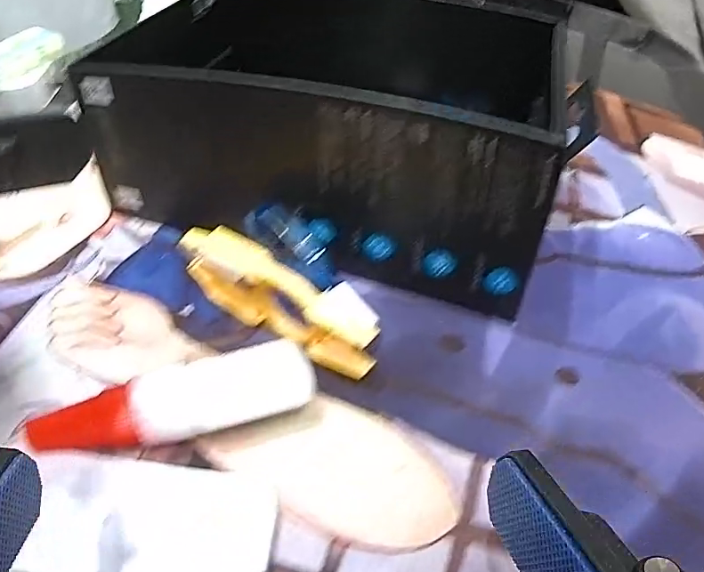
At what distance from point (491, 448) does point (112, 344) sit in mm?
131

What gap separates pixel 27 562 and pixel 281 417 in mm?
88

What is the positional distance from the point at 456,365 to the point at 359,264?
5.0cm

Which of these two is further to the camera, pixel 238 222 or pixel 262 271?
pixel 238 222

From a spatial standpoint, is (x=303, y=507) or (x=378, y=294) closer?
(x=303, y=507)

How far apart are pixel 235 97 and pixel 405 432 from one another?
0.380 feet

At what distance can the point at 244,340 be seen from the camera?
181 millimetres

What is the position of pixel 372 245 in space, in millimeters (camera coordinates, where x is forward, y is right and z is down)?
(187, 7, -14)

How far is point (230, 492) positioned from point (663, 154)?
29.6cm

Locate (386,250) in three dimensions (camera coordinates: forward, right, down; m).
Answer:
(0.186, 0.012, -0.012)

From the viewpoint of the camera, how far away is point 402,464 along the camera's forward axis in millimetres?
152

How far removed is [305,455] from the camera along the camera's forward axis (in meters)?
0.15

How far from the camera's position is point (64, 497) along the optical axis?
0.427 ft

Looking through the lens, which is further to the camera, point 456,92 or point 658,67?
point 658,67

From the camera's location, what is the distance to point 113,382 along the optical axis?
0.17m

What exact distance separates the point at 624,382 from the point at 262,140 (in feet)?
0.49

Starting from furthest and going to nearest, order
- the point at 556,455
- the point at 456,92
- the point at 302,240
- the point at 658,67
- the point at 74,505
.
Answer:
the point at 658,67, the point at 456,92, the point at 302,240, the point at 556,455, the point at 74,505

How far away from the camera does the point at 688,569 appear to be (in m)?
0.13

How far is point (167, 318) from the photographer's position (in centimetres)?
18.7

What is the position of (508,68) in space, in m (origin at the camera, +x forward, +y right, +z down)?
(0.237, 0.077, -0.101)

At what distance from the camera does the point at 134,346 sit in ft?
0.58

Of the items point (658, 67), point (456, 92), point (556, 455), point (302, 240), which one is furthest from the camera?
point (658, 67)

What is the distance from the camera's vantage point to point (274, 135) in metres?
0.17
